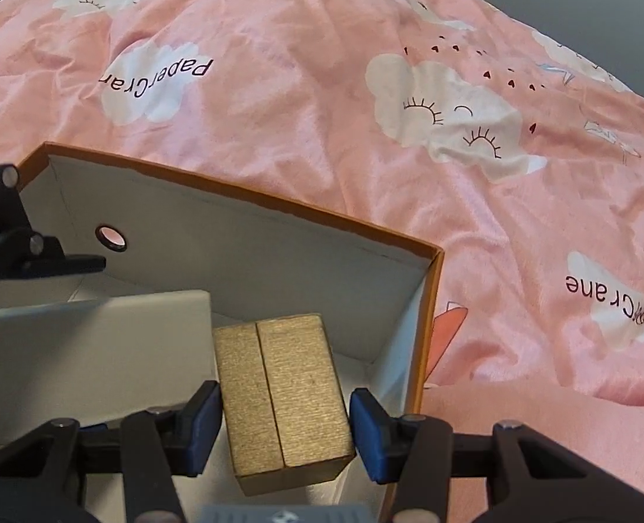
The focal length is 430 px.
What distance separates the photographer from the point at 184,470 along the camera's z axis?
0.281 ft

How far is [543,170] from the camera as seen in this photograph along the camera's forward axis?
0.452 metres

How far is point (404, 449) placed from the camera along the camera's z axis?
92 mm

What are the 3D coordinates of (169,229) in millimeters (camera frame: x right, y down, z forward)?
(-83, -18, 232)

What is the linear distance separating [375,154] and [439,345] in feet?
0.618

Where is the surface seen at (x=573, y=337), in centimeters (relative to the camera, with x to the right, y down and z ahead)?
(20.6, 5.8, 31.4)

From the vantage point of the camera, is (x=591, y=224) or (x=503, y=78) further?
(x=503, y=78)

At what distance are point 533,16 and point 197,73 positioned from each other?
162.5 centimetres

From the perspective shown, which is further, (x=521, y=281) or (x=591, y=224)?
(x=591, y=224)

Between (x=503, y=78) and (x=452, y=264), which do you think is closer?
(x=452, y=264)

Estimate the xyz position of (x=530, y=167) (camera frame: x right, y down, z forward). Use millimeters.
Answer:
(237, -109, 454)

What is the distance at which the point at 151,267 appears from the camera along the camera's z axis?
0.262 meters

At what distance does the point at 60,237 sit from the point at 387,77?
0.380m

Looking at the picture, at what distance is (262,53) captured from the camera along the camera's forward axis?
389 millimetres

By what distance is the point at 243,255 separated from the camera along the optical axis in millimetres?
232

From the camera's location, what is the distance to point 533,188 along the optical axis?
1.415ft

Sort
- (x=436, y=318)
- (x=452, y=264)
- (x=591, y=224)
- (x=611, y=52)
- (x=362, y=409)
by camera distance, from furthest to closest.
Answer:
(x=611, y=52) > (x=591, y=224) > (x=452, y=264) > (x=436, y=318) > (x=362, y=409)

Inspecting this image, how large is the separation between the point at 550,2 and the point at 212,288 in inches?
70.19

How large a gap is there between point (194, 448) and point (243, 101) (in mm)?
329

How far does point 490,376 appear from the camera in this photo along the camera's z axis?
0.267 metres

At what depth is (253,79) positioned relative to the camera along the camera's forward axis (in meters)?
0.374

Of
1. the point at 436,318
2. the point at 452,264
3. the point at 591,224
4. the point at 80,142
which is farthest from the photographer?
the point at 591,224

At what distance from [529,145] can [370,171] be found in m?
0.246
